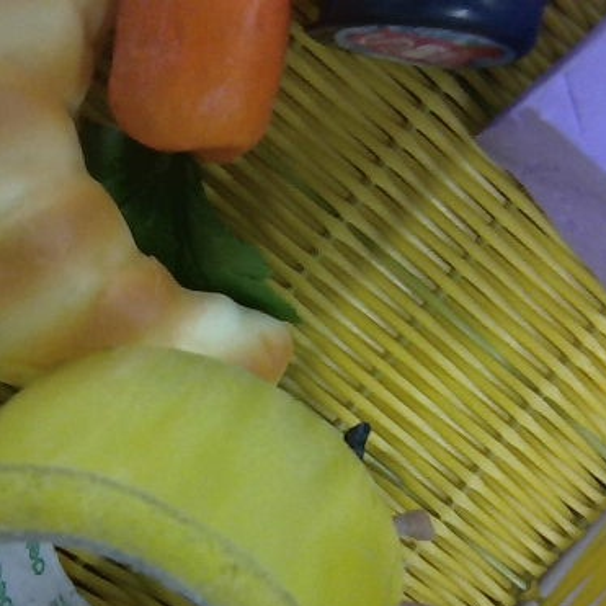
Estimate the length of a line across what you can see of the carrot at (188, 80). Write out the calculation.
Physical size ≈ 3.7 cm
Endpoints: (108, 80), (280, 80)
Size in the image = 280 - 108 = 172 px
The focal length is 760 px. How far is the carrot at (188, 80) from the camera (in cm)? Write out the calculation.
Distance from the camera = focal length × physical size / size in the image = 760 × 3.7 / 172 = 16.3 cm
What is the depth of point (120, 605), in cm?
21.7
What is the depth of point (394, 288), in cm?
20.0
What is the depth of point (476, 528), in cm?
21.7
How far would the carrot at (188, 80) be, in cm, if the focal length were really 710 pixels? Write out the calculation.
Distance from the camera = focal length × physical size / size in the image = 710 × 3.7 / 172 = 15.3 cm
